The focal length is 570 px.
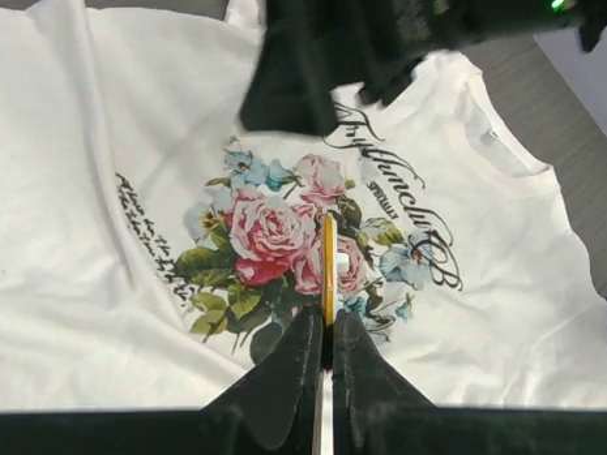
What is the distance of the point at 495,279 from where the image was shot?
548 mm

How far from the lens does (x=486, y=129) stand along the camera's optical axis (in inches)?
24.93

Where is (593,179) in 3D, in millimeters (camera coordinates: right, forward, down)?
(368, 696, -61)

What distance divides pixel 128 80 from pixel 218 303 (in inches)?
7.87

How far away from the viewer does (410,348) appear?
0.471 meters

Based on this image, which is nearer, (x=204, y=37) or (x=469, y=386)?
(x=469, y=386)

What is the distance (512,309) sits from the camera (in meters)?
0.540

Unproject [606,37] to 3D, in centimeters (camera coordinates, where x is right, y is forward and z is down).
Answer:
(39.8, 72.6, -25.1)

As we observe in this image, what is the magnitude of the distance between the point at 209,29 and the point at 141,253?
0.234 metres

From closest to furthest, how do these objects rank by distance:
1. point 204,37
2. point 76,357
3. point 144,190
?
point 76,357 → point 144,190 → point 204,37

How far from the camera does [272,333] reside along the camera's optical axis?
1.410 ft

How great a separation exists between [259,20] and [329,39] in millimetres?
281

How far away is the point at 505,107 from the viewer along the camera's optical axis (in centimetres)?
67.8

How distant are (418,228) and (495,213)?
0.107 m

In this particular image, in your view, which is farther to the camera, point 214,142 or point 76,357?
point 214,142

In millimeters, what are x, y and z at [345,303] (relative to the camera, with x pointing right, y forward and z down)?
(35, 468, 63)

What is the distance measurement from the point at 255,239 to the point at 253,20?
0.738 ft

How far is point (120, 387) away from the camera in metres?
0.371

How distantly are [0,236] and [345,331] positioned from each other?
0.334m

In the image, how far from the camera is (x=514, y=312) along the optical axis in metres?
0.539

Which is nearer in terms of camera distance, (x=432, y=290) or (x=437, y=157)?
(x=432, y=290)

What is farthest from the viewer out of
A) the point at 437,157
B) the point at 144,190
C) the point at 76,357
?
the point at 437,157

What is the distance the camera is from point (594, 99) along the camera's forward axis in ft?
2.500
